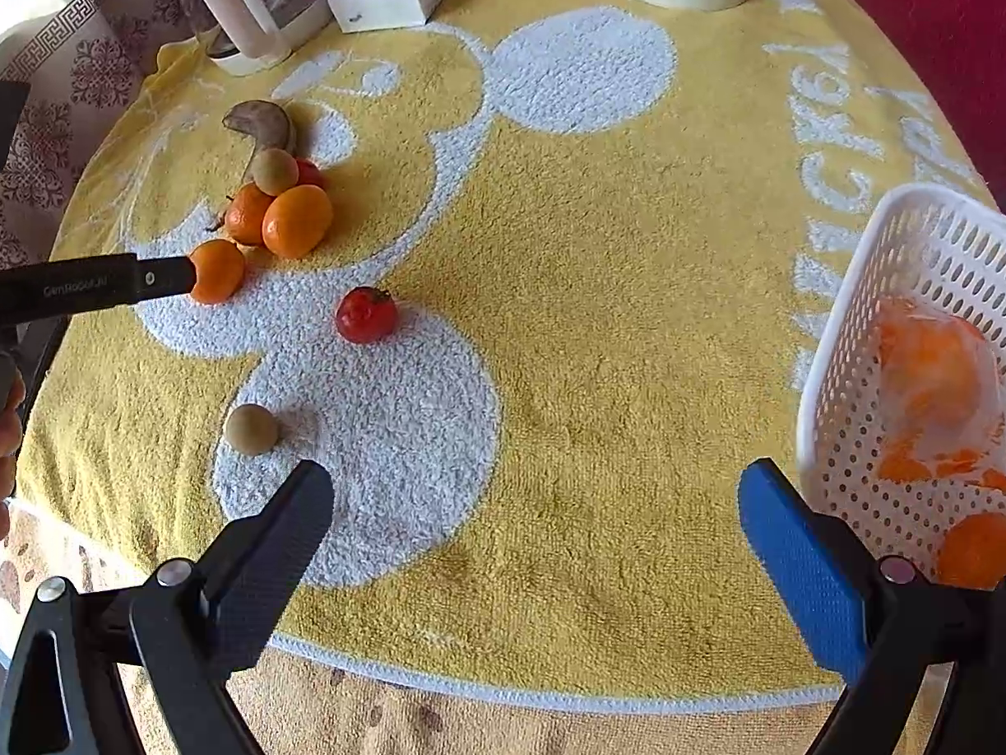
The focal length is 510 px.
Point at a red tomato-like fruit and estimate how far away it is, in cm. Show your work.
Pixel: (364, 317)
Edges: (366, 286), (366, 342)
Size in pixels = 342 - 286 = 56 px
Physical size ~ 2.6 cm
Distance = focal length * physical size / size in pixels = 510 * 2.6 / 56 = 23.7 cm
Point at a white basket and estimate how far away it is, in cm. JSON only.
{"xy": [931, 243], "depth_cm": 16.7}
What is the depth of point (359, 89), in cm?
33.5
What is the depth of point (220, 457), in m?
0.225
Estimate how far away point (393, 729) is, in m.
0.154
